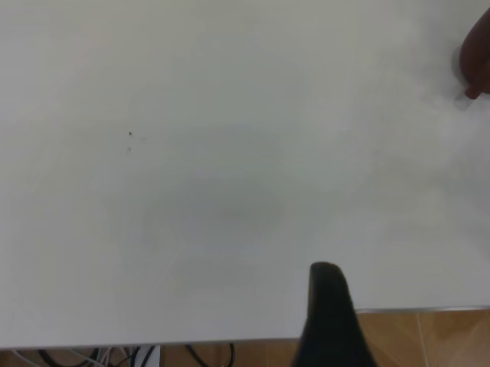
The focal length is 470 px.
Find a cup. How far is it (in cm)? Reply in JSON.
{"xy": [478, 54], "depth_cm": 51.5}
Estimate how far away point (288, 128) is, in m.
0.54
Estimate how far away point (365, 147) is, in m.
0.53
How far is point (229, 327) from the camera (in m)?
0.46
